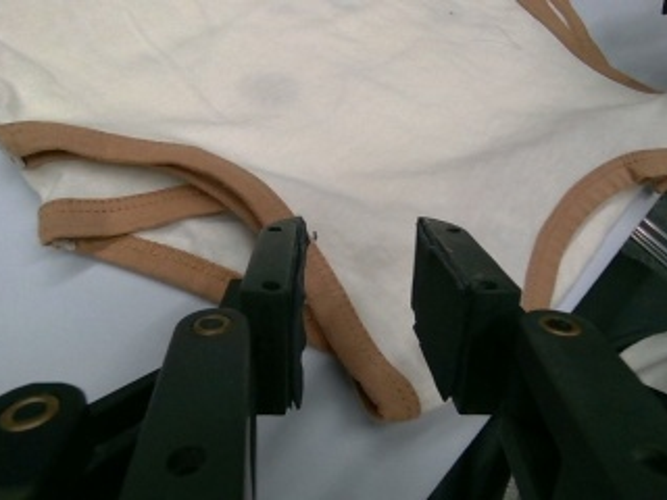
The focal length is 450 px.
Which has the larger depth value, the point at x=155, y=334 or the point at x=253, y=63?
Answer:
point at x=253, y=63
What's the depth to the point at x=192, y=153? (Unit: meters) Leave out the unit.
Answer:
0.141
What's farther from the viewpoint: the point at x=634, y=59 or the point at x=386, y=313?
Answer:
point at x=634, y=59
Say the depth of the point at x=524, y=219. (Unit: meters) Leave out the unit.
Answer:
0.169
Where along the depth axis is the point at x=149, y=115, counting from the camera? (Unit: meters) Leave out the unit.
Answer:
0.159
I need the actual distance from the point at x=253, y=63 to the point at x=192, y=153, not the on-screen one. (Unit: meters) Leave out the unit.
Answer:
0.062
